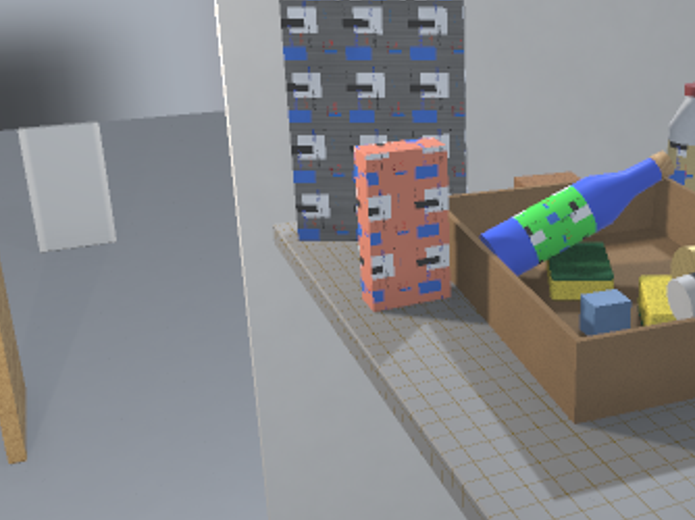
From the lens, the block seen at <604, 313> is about 0.885 metres away.
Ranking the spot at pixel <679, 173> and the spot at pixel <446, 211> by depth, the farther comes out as the spot at pixel <679, 173>.
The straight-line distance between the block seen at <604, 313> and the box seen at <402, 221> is 0.226 metres.
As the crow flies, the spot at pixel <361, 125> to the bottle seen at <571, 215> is 0.283 metres.
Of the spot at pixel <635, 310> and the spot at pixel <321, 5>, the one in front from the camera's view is the spot at pixel <635, 310>.
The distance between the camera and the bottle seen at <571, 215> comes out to 1.010 metres.
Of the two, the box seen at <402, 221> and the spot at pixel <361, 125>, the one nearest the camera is the box seen at <402, 221>.
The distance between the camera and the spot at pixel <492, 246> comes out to 1.010 metres.
